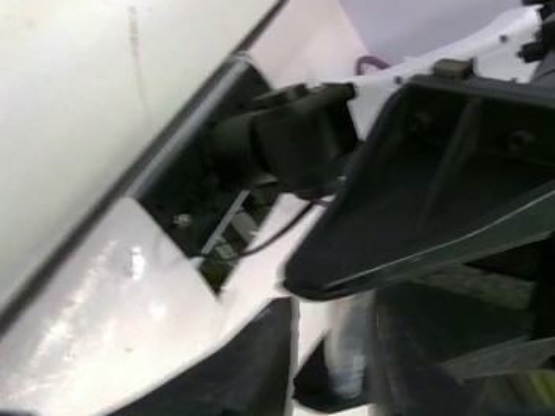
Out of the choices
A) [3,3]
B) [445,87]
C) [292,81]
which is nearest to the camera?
[445,87]

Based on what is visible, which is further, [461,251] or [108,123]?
[108,123]

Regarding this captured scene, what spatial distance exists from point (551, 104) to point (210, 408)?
0.424 feet

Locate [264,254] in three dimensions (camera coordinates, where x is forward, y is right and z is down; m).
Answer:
(0.615, -0.012, 0.046)

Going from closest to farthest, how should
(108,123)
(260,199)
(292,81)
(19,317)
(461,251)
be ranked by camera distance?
(461,251), (19,317), (108,123), (260,199), (292,81)

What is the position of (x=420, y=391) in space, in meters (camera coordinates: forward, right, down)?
(0.085, 0.020, 0.026)

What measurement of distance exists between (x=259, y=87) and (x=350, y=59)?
18.6 cm

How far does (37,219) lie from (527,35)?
396 millimetres

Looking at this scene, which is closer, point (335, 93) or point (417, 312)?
point (417, 312)

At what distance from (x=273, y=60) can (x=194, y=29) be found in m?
0.098

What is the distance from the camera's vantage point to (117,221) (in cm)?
48.7

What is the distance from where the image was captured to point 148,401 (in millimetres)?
87

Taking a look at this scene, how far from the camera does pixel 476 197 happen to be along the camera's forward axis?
0.157 metres

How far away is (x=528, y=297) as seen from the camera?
184 millimetres

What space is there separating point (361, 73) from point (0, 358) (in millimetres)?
529

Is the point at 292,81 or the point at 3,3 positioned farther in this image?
the point at 292,81

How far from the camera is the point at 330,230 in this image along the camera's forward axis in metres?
0.151

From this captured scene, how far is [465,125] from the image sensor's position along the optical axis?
0.552ft

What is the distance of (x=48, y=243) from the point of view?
450 millimetres

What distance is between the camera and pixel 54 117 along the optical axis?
0.469 m

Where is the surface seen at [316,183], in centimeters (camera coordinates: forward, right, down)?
(48.1, 3.1, -1.9)

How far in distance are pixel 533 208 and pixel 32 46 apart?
412 mm

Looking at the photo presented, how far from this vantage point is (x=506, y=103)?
16.8 cm
